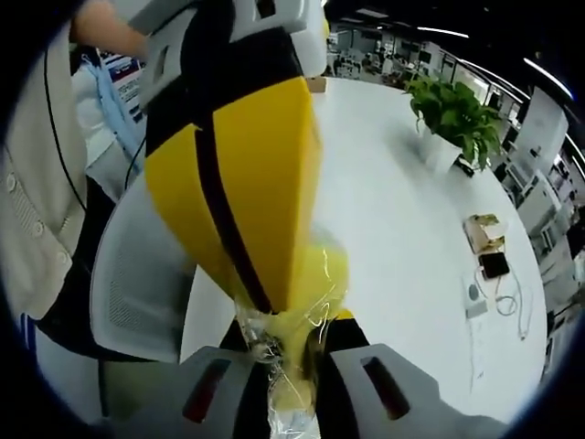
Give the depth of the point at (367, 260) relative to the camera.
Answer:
0.341 meters.
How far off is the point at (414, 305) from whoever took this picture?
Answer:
0.277 meters.
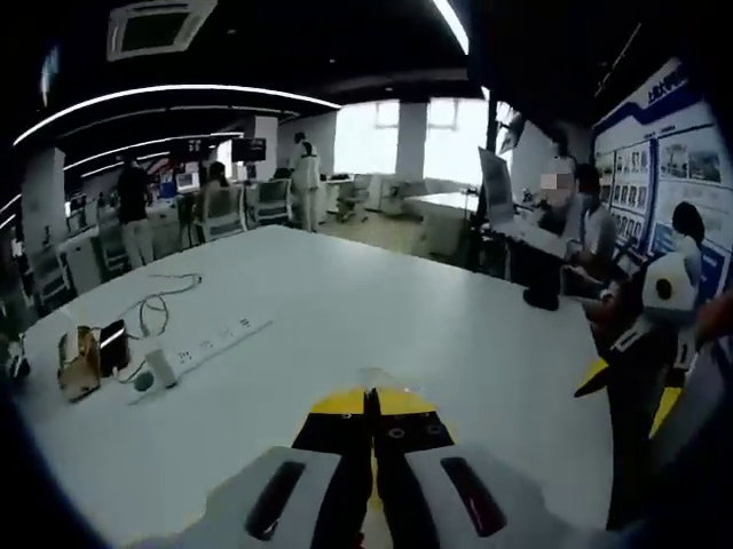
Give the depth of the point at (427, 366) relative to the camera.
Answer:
0.313 meters.
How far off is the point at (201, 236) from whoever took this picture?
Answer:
2.031 meters.
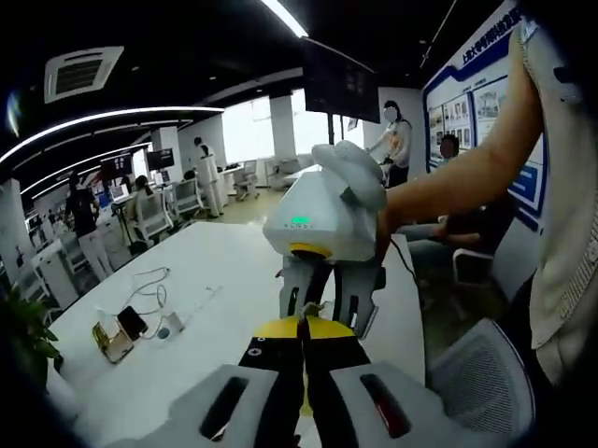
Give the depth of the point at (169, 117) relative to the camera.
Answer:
4.310 meters.
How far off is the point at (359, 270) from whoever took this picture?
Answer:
0.157 meters.
